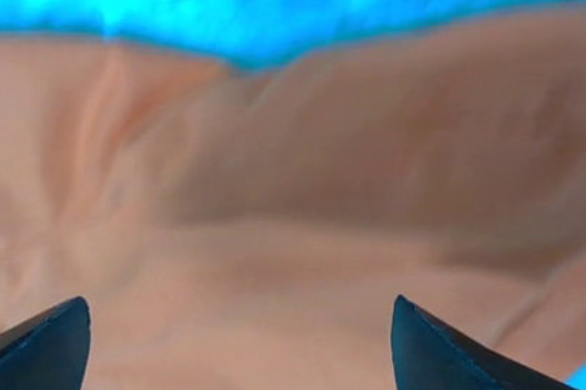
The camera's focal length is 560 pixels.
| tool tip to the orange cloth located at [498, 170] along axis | 4.0 cm |
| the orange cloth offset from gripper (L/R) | right 7.5 cm |
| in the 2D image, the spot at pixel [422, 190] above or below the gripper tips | above |
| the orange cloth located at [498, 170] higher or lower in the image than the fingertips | higher |
